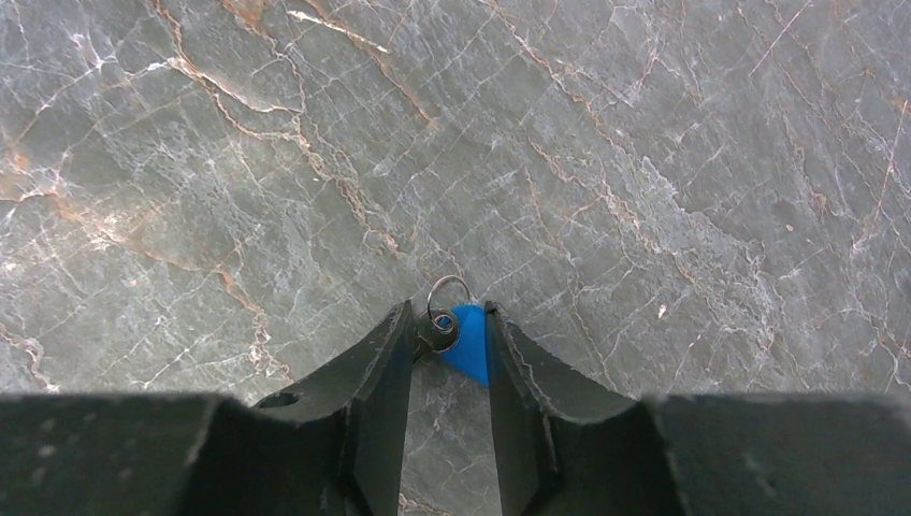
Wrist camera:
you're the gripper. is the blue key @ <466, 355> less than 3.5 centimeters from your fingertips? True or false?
True

